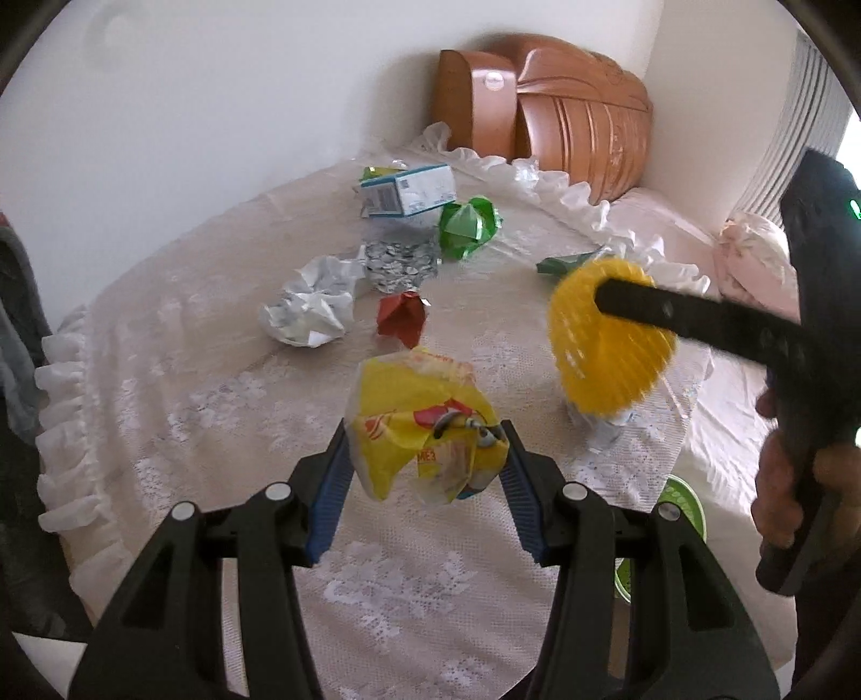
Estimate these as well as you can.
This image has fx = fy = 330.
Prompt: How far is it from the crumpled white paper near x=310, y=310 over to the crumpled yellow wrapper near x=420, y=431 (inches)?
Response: Roughly 6.1 in.

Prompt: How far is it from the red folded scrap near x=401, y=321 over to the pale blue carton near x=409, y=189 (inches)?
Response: Roughly 5.0 in.

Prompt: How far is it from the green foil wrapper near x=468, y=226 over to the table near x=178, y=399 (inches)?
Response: Roughly 10.9 in.

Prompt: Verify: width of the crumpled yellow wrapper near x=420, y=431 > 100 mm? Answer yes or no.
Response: no

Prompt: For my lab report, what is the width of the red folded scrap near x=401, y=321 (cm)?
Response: Somewhere near 3.6 cm.

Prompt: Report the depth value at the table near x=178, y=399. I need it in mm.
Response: It's 212 mm away.

